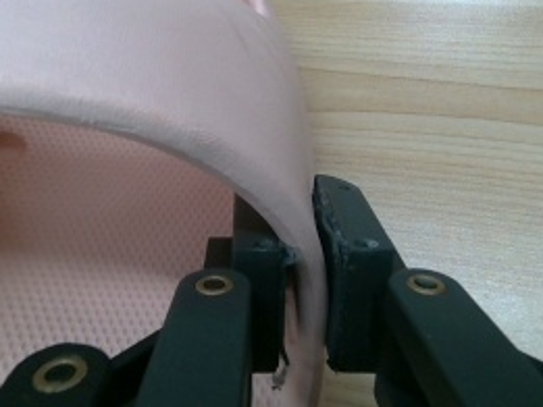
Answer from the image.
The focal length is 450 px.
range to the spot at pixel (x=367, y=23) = 0.16 metres.
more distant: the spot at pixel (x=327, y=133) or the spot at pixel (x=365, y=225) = The spot at pixel (x=327, y=133).
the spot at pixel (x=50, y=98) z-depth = 0.06 metres.
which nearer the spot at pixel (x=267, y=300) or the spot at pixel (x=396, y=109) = The spot at pixel (x=267, y=300).
